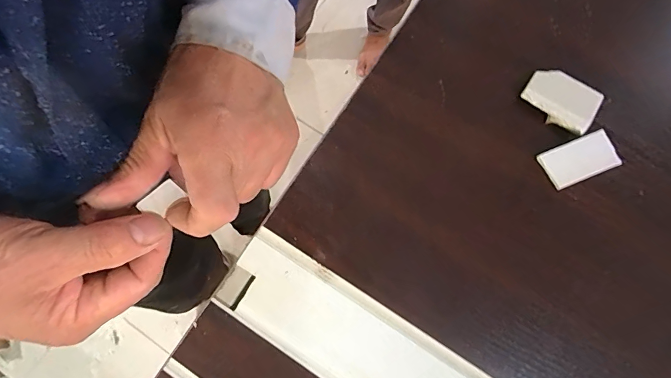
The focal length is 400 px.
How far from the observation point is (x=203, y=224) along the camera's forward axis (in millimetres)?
213

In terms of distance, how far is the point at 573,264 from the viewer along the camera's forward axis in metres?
0.269

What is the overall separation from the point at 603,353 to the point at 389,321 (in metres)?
0.141

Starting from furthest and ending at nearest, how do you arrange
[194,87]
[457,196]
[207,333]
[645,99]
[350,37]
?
[350,37] → [645,99] → [457,196] → [207,333] → [194,87]

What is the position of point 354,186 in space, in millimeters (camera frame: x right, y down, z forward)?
(14, -2, 285)

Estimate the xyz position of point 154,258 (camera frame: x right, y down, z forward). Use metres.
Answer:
(-0.107, 0.041, 0.237)

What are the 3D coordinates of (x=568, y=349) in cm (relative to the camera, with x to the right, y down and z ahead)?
(15.1, 10.4, 25.9)

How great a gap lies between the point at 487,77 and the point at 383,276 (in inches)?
6.69

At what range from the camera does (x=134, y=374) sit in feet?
3.732

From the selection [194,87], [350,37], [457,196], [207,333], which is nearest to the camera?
[194,87]

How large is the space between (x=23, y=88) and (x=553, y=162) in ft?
1.036

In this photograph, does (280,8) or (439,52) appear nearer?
(280,8)

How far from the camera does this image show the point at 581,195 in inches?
11.14

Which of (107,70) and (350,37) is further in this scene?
(350,37)

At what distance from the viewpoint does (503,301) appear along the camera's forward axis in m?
0.267

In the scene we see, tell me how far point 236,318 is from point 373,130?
0.530ft

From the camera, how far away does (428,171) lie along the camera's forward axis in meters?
0.290

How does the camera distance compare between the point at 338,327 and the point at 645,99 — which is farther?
the point at 645,99

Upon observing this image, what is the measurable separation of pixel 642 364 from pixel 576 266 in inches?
2.83

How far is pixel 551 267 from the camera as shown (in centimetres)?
27.0

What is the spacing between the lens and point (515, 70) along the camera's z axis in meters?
0.303

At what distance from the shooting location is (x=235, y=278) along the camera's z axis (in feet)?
0.893

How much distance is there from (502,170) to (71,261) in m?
0.273
